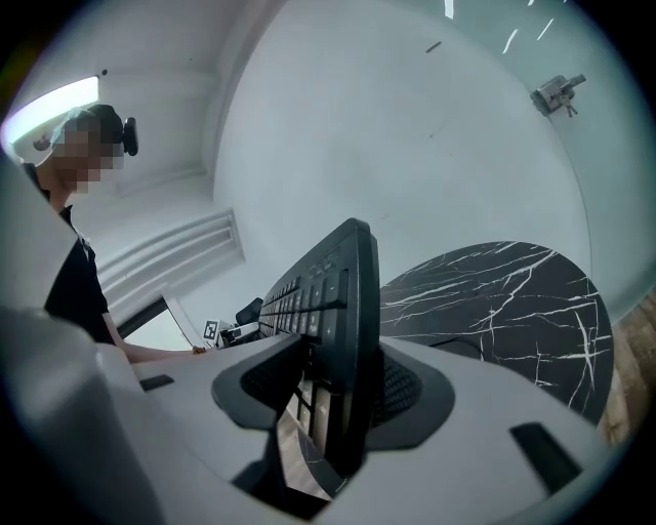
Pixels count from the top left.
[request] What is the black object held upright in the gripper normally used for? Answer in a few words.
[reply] Typing on a computer
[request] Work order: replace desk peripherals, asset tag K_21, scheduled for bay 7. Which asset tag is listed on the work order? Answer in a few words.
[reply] Asset tag K_21
[request] Compared to point (299, 166), how much farther from the lens is point (292, 214) (centimetres)? Just the number.
[reply] 20.4
[request] For this photo, is point (276, 179) or point (236, 218) closer to the camera?
[reply] point (276, 179)
[request] Taking the keyboard near (344, 296) as the reference, how far behind it is point (230, 295) in depth (centimetres)? Just the number.
[reply] 156.8
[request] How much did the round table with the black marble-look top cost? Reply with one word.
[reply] Unknown
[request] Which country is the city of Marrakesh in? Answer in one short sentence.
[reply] Marrakesh is in Morocco.
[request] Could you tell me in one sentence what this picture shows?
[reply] A wide fisheye view shows a gripper holding a black keyboard upright near a round black table with white veining, while a person in a dark shirt stands at the left in a white room.
